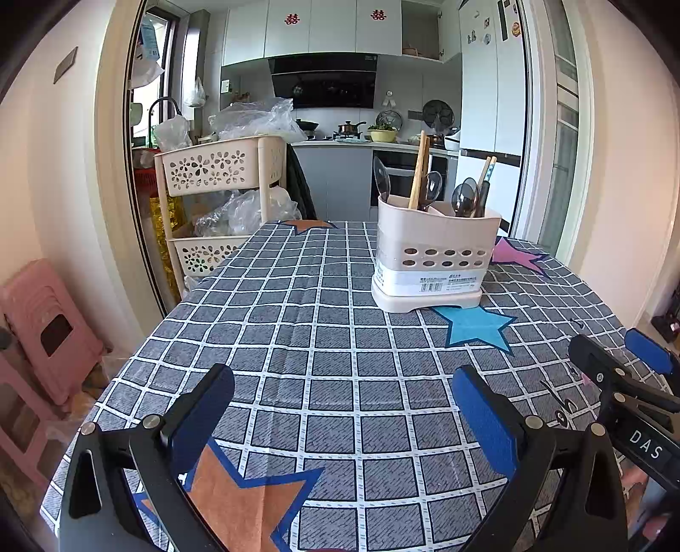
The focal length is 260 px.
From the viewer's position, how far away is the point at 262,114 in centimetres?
59.7

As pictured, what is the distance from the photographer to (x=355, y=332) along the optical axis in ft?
0.959

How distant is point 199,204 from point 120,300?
0.462m

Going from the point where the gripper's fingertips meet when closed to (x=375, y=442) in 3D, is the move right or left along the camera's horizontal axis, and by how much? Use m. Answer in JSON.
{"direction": "right", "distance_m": 0.025}

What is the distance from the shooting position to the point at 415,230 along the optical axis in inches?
10.65

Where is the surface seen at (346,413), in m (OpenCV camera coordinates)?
(0.003, 0.102, 0.200)

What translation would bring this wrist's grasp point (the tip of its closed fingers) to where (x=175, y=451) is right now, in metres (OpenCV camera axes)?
(-0.047, 0.010, -0.078)

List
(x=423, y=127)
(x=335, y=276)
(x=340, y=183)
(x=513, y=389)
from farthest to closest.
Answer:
(x=423, y=127)
(x=340, y=183)
(x=335, y=276)
(x=513, y=389)

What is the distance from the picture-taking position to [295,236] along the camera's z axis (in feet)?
1.881

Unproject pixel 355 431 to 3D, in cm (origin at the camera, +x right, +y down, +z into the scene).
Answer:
(1.0, 11.1, 18.6)

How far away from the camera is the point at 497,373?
0.758 ft

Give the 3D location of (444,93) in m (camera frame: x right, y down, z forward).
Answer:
(0.978, -1.898, 1.855)

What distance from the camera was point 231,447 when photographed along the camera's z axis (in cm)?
16.4

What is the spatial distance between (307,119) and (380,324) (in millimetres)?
2375

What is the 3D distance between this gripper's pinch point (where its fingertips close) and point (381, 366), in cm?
13.0

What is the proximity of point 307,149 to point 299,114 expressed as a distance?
616 mm

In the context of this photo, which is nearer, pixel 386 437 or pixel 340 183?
pixel 386 437

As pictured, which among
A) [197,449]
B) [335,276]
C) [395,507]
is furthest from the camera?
[335,276]

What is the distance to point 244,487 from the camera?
13.7 centimetres

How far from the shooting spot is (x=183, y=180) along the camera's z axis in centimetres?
63.2

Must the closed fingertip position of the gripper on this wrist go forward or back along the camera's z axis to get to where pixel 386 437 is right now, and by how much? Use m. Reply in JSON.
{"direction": "forward", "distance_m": 0.051}

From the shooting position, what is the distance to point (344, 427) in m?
0.189

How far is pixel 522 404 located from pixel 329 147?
6.454 feet

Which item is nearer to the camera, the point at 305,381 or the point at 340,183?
the point at 305,381

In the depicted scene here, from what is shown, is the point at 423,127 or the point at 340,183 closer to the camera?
the point at 340,183

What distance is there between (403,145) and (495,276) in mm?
1687

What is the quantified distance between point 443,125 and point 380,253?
2.494 meters
